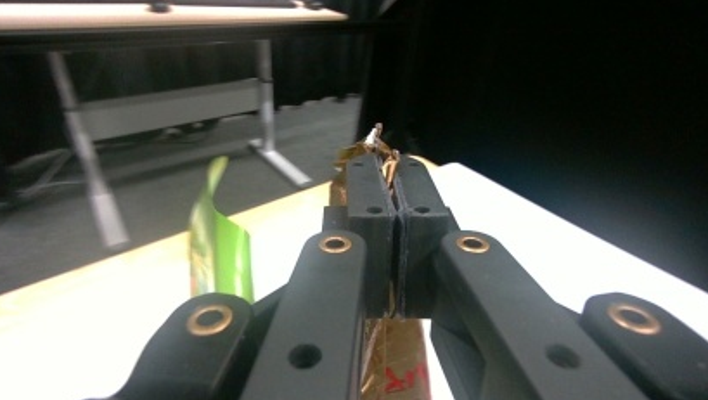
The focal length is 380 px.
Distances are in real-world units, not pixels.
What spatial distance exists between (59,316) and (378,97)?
51.79 inches

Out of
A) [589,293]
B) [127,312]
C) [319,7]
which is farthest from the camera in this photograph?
[319,7]

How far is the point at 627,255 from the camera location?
46.0cm

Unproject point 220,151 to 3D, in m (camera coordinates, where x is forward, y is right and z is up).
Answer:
(1.949, -0.690, 0.251)

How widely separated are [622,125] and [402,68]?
0.789 m

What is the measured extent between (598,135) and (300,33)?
0.900 metres

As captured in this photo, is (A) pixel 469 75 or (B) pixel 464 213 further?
(A) pixel 469 75

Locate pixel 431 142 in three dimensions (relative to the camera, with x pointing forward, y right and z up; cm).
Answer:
(139.7, 29.0, 21.3)

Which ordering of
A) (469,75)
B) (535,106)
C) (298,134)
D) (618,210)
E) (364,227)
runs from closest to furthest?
(364,227), (618,210), (535,106), (469,75), (298,134)

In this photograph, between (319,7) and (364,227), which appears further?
(319,7)

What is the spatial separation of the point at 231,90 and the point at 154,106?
33.6 centimetres

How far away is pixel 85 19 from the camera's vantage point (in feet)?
2.905

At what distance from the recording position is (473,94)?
1151 millimetres

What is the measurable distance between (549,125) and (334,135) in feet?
4.723

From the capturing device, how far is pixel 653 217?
2.391 feet

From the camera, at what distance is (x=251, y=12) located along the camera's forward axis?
1183 mm

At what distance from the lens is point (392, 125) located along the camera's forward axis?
1.494 metres

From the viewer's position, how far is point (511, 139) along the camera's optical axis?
103.6cm

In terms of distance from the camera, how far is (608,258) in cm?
45.2

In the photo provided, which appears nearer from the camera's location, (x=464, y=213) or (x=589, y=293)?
(x=589, y=293)

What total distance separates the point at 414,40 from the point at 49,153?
65.84 inches

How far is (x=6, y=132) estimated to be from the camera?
5.089 ft

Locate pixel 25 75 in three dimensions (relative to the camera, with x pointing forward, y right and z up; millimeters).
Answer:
(1516, -1326, 503)
